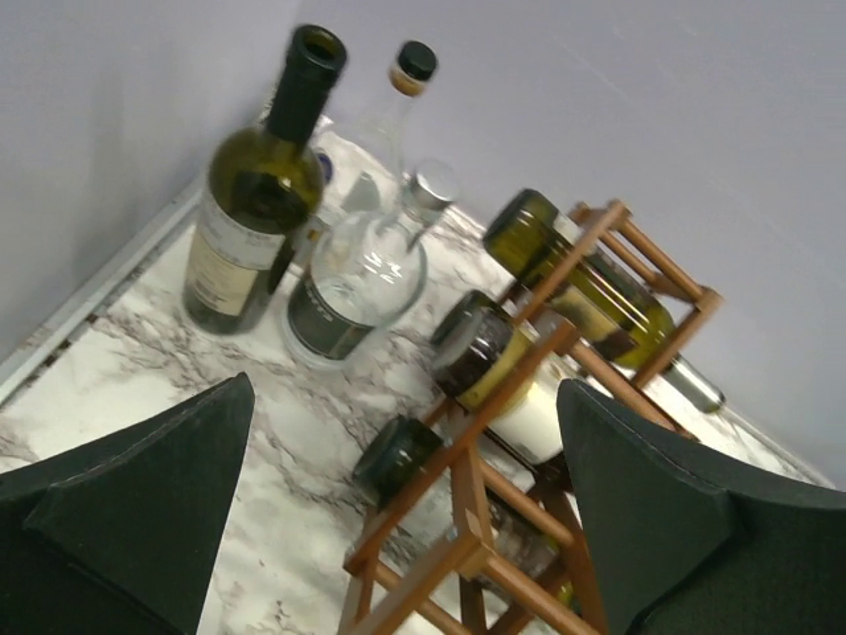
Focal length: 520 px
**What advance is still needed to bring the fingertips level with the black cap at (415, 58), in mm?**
282 mm.

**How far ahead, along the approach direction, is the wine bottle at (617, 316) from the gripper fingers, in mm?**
229 mm.

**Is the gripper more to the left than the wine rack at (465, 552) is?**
Yes.

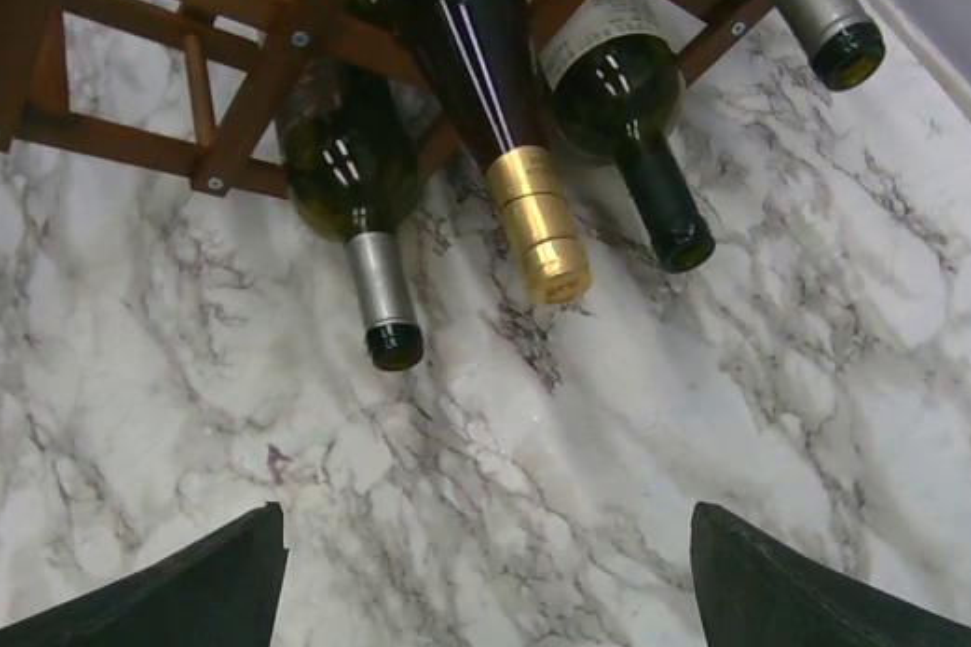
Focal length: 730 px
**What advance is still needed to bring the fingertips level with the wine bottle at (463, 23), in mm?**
268 mm.

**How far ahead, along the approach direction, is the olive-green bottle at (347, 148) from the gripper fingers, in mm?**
277 mm.

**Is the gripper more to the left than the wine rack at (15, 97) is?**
No.

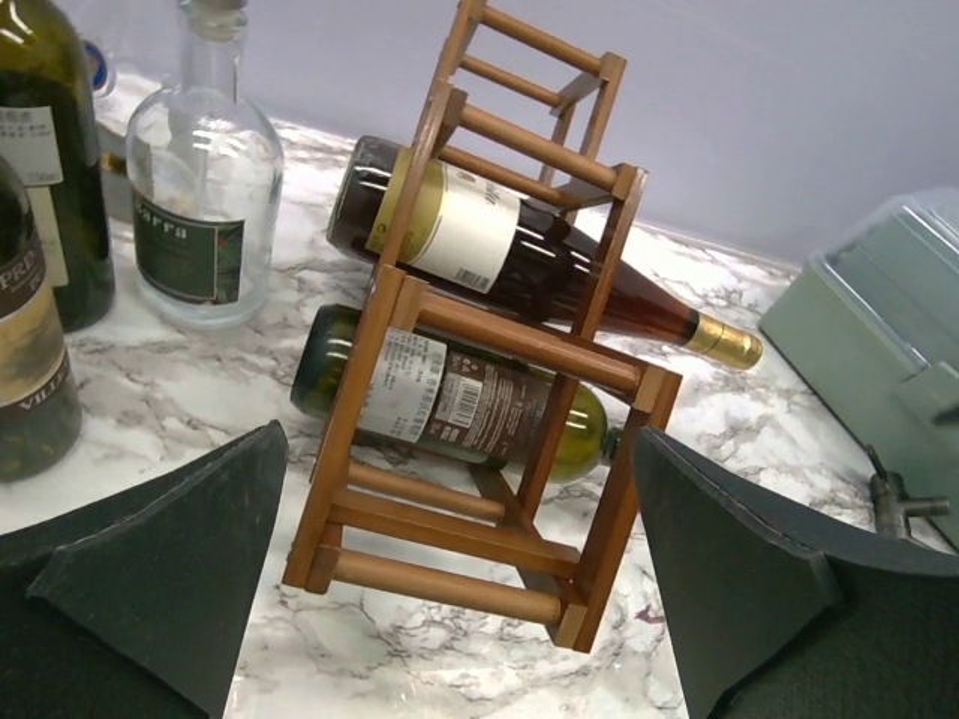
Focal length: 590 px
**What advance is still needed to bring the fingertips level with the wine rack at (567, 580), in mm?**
14 mm.

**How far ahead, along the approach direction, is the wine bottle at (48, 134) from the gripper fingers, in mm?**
195 mm.

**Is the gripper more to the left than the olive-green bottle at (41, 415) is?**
No.

